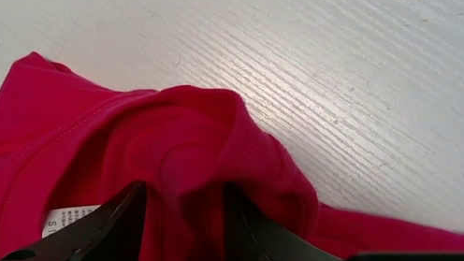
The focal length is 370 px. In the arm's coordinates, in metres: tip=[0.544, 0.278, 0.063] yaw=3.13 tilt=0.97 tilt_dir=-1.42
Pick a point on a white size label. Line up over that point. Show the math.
White size label: at (60, 218)
Where the gripper would land: (183, 190)
Gap right in the image: about -0.054 m
Gap up in the image: about -0.013 m
Image right, in the arm's axes = (cos(yaw), sin(yaw)) = (cos(3.13), sin(3.13)) = (-1.000, 0.012)
Image up, in the arm's axes = (-sin(yaw), cos(yaw)) = (-0.012, -1.000)
Move = gap right * image right + gap up * image up = -0.054 * (-1.000, 0.012) + (-0.013) * (-0.012, -1.000) = (0.054, 0.012) m
Target = tip + move = (0.544, 0.278) + (0.054, 0.012) = (0.598, 0.290) m
Length of the move = sqrt(0.054^2 + 0.012^2) = 0.055 m
Lined up before the move (within 0.02 m)? 0.055 >= 0.02, so no
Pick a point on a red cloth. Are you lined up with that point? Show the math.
Red cloth: at (60, 141)
Where the gripper would land: (183, 190)
Gap right in the image: about -0.057 m
Gap up in the image: about 0.021 m
Image right, in the arm's axes = (cos(yaw), sin(yaw)) = (cos(3.13), sin(3.13)) = (-1.000, 0.012)
Image up, in the arm's axes = (-sin(yaw), cos(yaw)) = (-0.012, -1.000)
Move = gap right * image right + gap up * image up = -0.057 * (-1.000, 0.012) + 0.021 * (-0.012, -1.000) = (0.057, -0.022) m
Target = tip + move = (0.544, 0.278) + (0.057, -0.022) = (0.601, 0.256) m
Length of the move = sqrt(0.057^2 + (-0.022)^2) = 0.061 m
Lined up (within 0.02 m)? 0.061 >= 0.02, so no
